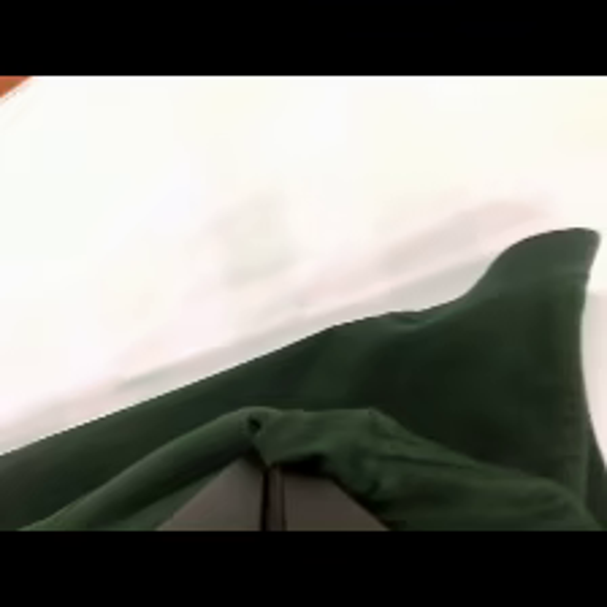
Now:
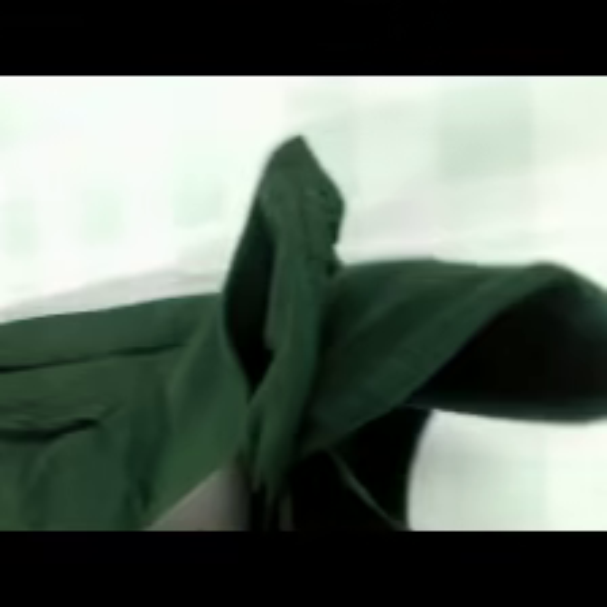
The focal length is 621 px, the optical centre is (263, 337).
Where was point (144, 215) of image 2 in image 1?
[75, 330]
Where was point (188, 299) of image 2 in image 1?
[134, 408]
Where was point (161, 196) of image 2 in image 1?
[89, 307]
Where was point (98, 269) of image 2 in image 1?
[35, 398]
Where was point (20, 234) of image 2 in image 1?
out of view
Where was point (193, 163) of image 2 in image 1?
[118, 267]
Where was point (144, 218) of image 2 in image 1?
[76, 333]
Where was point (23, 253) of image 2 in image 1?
out of view
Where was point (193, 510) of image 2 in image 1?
moved
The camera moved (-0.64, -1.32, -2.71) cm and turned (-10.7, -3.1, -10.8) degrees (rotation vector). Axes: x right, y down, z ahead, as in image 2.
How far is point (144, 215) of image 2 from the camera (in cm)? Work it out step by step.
Same point in image 1: (75, 330)
Lens distortion: small
Corrected for the turn = (75, 330) rotated by (10.7, 3.1, 10.8) degrees = (123, 181)
Parallax in y = 181 − 215 = -34 px
Pixels from centre = 181 − 337 = -156 px
Depth = (focal length × move down − pixels from centre × move ahead) / parallax = (621 × (-1.32) − (-156) × (-2.71)) / (-34) = (-819.72 − 422.76) / (-34) = -1242.48 / (-34) = 36.5 cm
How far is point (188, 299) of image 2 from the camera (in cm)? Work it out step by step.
Same point in image 1: (134, 408)
Lens distortion: small
Corrected for the turn = (134, 408) rotated by (10.7, 3.1, 10.8) degrees = (169, 270)
Parallax in y = 270 − 299 = -29 px
Pixels from centre = 270 − 337 = -67 px
Depth = (focal length × move down − pixels from centre × move ahead) / parallax = (621 × (-1.32) − (-67) × (-2.71)) / (-29) = (-819.72 − 181.57) / (-29) = -1001.29 / (-29) = 34.5 cm
